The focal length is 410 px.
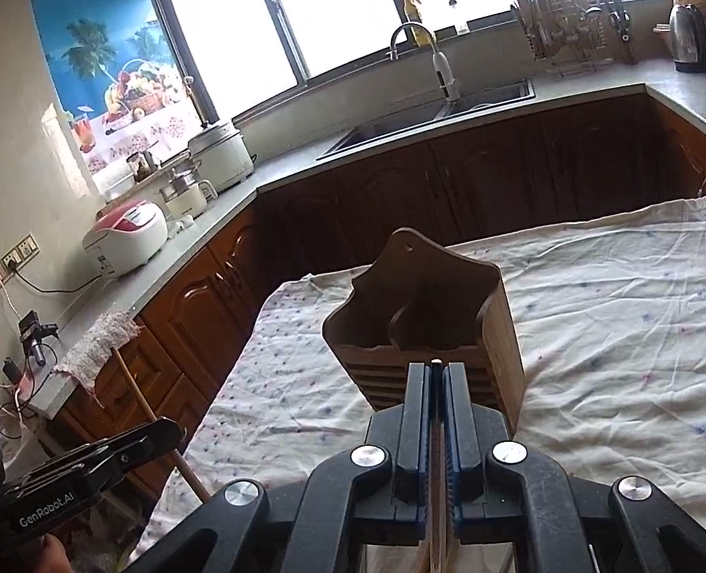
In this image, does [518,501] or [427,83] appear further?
[427,83]

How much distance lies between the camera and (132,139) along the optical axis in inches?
70.69

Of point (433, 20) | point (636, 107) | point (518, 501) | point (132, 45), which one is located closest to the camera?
point (518, 501)

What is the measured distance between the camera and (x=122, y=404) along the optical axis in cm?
97.4

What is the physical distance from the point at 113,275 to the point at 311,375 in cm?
120.1

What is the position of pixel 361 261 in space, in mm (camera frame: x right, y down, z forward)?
(35, -99, 1624)

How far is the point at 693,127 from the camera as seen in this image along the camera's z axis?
0.605 metres

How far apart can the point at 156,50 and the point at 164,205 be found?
1.126 metres

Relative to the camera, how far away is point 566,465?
283mm

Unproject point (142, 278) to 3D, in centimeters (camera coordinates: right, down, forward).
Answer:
(-69.1, -1.8, 121.4)

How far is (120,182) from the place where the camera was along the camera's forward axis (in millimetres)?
1613

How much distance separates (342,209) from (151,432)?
4.451 ft

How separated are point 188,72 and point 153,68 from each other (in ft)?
0.885

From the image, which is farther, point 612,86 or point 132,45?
point 132,45

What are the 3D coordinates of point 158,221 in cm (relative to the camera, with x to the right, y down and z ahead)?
(-72.9, -22.7, 138.8)

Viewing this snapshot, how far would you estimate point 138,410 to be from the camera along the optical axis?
3.334ft

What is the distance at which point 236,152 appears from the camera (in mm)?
1814

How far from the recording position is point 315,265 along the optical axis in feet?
5.625

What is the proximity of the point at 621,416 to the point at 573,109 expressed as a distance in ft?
3.395

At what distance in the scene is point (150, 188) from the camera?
5.323 feet

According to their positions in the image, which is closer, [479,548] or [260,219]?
[479,548]

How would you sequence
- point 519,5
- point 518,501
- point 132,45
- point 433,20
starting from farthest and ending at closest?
1. point 132,45
2. point 433,20
3. point 519,5
4. point 518,501

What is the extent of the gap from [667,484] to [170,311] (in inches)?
48.98
